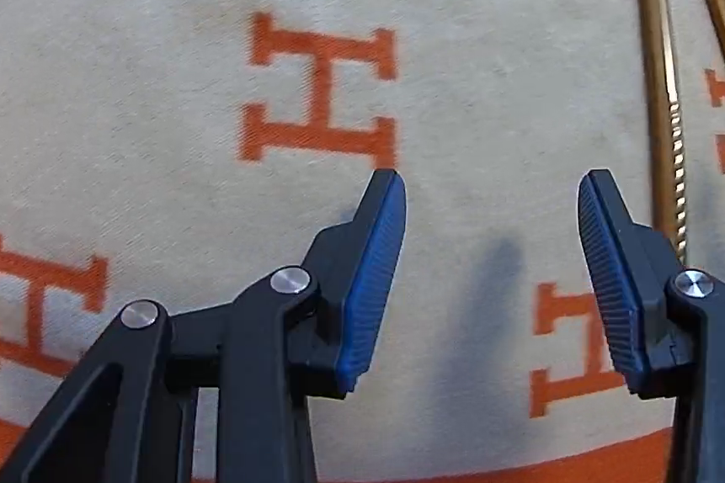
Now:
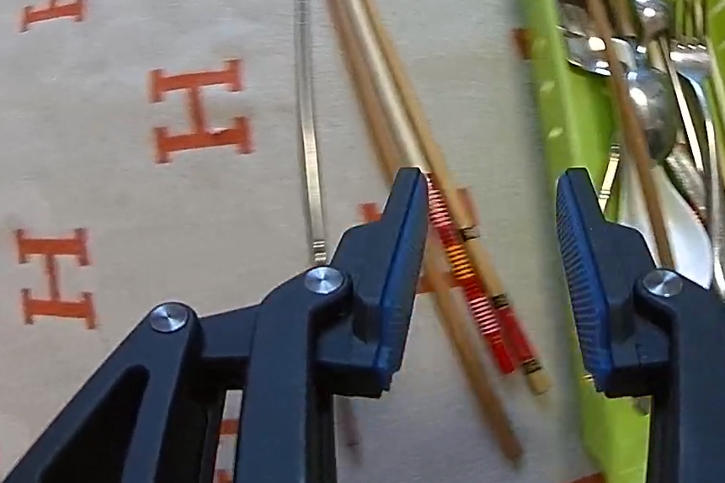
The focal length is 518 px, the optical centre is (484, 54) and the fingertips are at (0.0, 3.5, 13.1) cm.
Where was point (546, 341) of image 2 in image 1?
out of view
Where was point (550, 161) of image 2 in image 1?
out of view
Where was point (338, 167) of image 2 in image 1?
[686, 30]
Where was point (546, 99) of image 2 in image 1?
out of view
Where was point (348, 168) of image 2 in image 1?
[694, 33]
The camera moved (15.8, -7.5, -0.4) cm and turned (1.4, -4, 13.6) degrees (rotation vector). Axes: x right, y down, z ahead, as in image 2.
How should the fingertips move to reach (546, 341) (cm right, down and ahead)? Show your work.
Match in image 1: out of view, so can't triangulate
Depth ≈ 19.0 cm
Right of the camera ≈ 2.6 cm
Down from the camera ≈ 11.9 cm
Offset = (right, down, depth) - fingertips = (2.6, 11.9, 19.0) - (0.0, 3.5, 13.1) = (2.6, 8.4, 5.9) cm
Would the fingertips close on that exact spot? no
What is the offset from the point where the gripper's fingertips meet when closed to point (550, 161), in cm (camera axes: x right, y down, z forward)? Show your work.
Match in image 1: out of view, so can't triangulate
Depth ≈ 21.8 cm
Right of the camera = (x - centre x) · depth / focal length = (550 - 484) · 21.8 / 518 = 2.8 cm
Down from the camera = (y - centre y) · depth / focal length = (161 - 54) · 21.8 / 518 = 4.5 cm
Offset = (right, down, depth) - fingertips = (2.8, 4.5, 21.8) - (0.0, 3.5, 13.1) = (2.8, 1.0, 8.7) cm
Would the fingertips close on that exact spot? no
